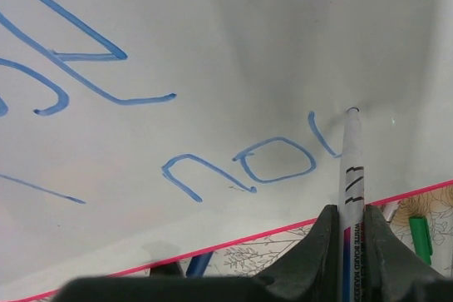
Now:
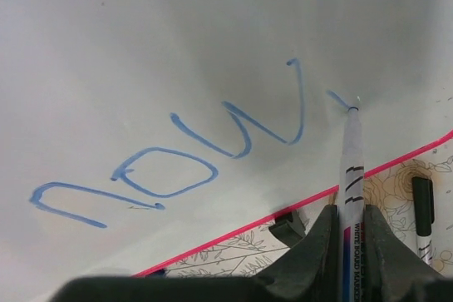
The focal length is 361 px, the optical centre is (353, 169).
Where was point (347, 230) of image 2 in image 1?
on the gripper
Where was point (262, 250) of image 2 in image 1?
hidden
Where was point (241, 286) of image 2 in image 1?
on the gripper
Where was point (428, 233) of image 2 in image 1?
out of view
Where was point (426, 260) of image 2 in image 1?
out of view
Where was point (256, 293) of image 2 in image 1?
on the gripper
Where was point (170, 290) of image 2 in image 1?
on the gripper
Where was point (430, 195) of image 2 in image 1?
out of view
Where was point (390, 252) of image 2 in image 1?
on the gripper
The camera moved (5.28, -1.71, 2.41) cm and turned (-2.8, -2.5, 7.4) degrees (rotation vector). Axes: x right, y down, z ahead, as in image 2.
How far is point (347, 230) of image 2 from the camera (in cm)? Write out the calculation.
Match in image 1: it moves with the camera, so can't triangulate
Estimated depth ~ 11.7 cm
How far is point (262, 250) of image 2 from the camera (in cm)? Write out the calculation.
Match in image 1: hidden, so can't triangulate
Estimated depth ~ 26.8 cm
